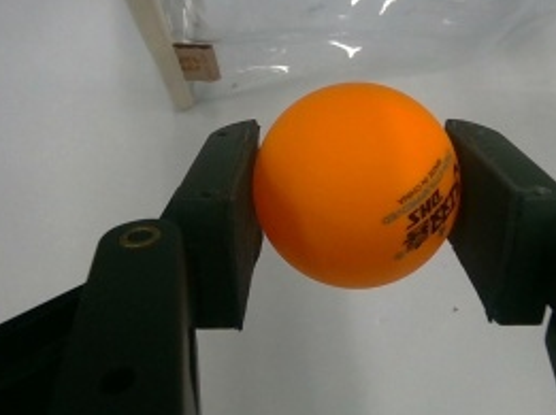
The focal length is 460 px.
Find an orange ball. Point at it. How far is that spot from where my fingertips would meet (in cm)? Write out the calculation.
Where the fingertips would meet: pixel (355, 194), depth: about 11.2 cm
Orange ball: pixel (356, 186), depth: about 8.5 cm
Ahead = object depth - fingertip depth = 8.5 - 11.2 = -2.7 cm
Right of the fingertips: about -0.2 cm
Down from the fingertips: about -0.3 cm
Distance = sqrt(ahead^2 + right^2 + down^2) = sqrt((-2.7)^2 + (-0.2)^2 + (-0.3)^2) = 2.7 cm
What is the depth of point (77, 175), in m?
0.257
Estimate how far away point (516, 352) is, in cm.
22.7
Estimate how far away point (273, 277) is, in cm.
24.1
